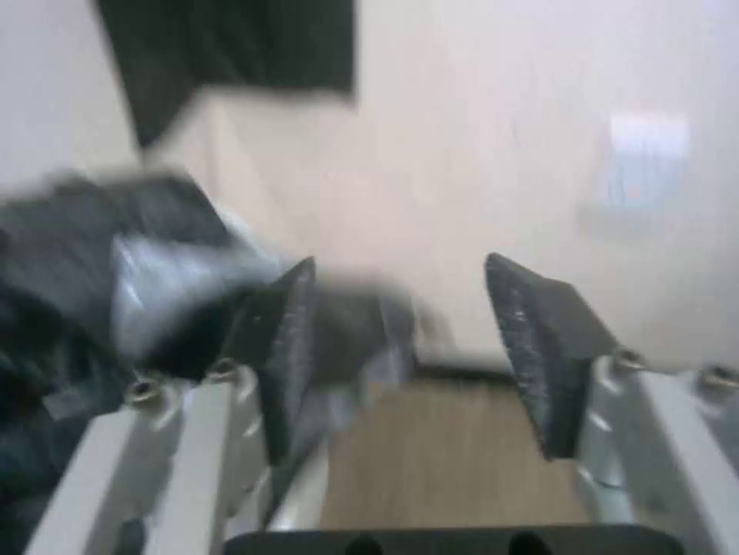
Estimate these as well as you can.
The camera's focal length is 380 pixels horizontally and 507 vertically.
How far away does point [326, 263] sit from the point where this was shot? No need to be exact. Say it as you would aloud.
Fifty-seven centimetres.
